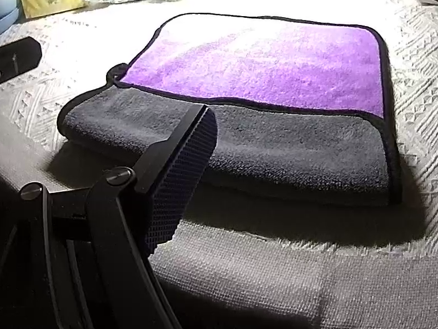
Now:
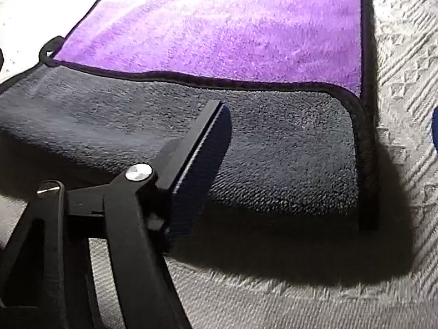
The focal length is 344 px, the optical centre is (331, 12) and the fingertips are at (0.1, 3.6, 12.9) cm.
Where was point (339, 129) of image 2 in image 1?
[371, 139]
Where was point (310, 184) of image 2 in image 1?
[356, 172]
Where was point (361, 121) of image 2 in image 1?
[387, 135]
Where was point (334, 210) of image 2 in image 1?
[373, 188]
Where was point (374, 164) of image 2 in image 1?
[397, 163]
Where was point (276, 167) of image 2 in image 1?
[330, 161]
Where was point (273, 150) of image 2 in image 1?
[325, 152]
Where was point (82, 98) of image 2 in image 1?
[158, 114]
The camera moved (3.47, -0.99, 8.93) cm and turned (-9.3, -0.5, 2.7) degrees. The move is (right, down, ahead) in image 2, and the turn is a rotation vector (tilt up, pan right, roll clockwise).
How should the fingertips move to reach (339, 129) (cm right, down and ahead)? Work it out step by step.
Same point in image 1: (371, 139)
Lens distortion: too large to triangulate
Estimated depth: about 19.4 cm
Right of the camera: about 0.5 cm
Down from the camera: about 6.9 cm
Offset = (right, down, depth) - fingertips = (0.5, 6.9, 19.4) - (0.1, 3.6, 12.9) = (0.4, 3.3, 6.5) cm
Between the fingers? no
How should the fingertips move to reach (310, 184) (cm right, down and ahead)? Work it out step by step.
Same point in image 1: (356, 172)
Lens distortion: large, but it mostly cancels out here
Corrected for the turn = (356, 172) rotated by (9.3, 0.5, -2.7) degrees = (363, 107)
Shift in y = 107 - 184 = -77 px
Pixels from centre = 107 - 12 = 95 px
Depth = (focal length * move down - pixels from centre * move ahead) / shift = (344 * (-0.99) - 95 * 8.93) / (-77) = (-340.56 - 848.35) / (-77) = -1188.91 / (-77) = 15.4 cm
Right of the camera: about -1.0 cm
Down from the camera: about 8.4 cm
Offset = (right, down, depth) - fingertips = (-1.0, 8.4, 15.4) - (0.1, 3.6, 12.9) = (-1.1, 4.8, 2.5) cm
Between the fingers? no
